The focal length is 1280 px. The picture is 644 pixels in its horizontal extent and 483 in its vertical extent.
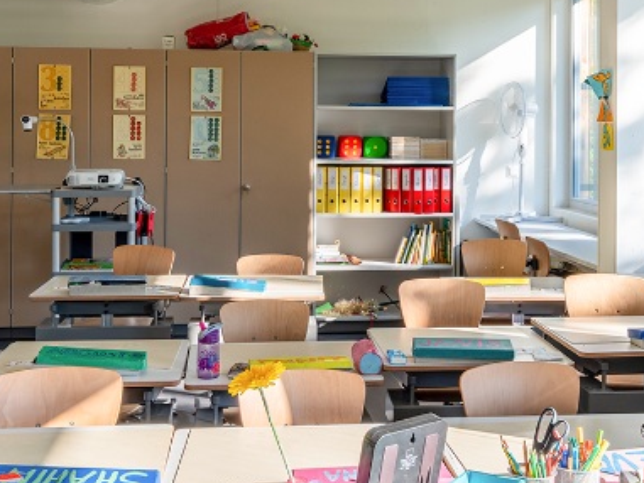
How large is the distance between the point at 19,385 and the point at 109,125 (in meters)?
6.52

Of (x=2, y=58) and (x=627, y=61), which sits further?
(x=2, y=58)

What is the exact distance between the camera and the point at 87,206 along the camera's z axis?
31.7ft

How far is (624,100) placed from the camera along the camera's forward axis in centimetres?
722

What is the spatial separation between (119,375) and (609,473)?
1.70 m

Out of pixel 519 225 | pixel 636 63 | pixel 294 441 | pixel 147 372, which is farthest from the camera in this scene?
pixel 519 225

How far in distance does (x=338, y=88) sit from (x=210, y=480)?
827 cm

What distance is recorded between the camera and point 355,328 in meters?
10.2

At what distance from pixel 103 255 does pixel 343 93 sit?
2.55 meters

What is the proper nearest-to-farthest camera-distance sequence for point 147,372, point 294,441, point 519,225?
point 294,441
point 147,372
point 519,225

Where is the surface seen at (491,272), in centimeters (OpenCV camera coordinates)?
(112, 21, 852)

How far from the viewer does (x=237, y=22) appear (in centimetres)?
1053

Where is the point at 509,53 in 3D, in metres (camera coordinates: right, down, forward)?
(1.62, -1.62, 11.21)

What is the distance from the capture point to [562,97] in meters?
11.0

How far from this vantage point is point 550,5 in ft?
36.8

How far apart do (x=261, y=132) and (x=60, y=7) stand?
79.1 inches

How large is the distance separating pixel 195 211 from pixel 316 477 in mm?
7464

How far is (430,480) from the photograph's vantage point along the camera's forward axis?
2879mm

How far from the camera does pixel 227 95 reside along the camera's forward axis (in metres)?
10.5

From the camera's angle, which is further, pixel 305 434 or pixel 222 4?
pixel 222 4

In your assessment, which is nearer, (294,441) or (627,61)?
(294,441)

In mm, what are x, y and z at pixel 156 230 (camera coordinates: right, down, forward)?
(-1332, -81, 10429)

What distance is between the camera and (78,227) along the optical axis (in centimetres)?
896
